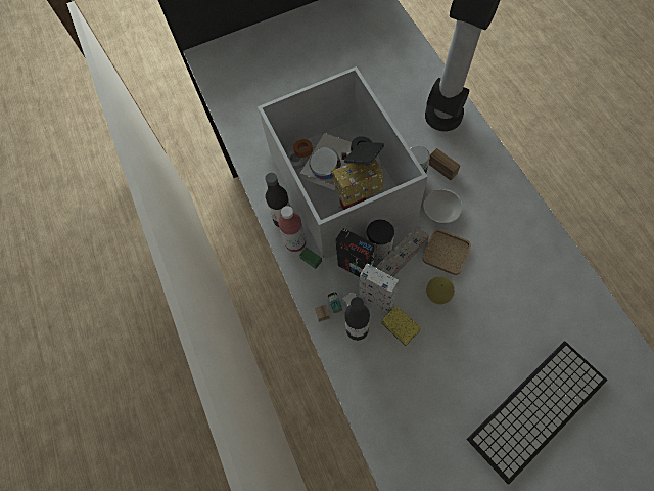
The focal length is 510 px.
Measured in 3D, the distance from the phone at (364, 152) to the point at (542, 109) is 1.68 m.
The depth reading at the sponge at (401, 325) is 1.33 m.
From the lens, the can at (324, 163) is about 1.40 m away.
